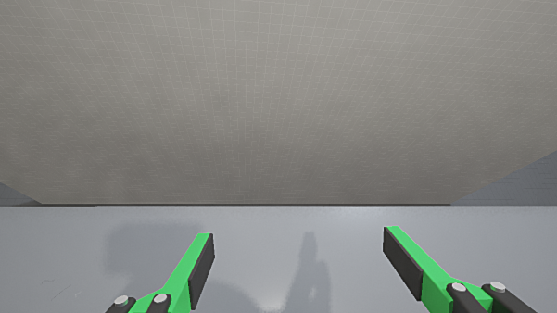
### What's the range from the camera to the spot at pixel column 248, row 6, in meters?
0.356

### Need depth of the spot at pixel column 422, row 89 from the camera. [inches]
20.0

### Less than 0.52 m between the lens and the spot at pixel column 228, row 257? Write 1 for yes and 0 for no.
1

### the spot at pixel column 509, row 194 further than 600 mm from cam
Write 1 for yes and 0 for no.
1

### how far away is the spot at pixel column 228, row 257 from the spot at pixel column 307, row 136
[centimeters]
38.3

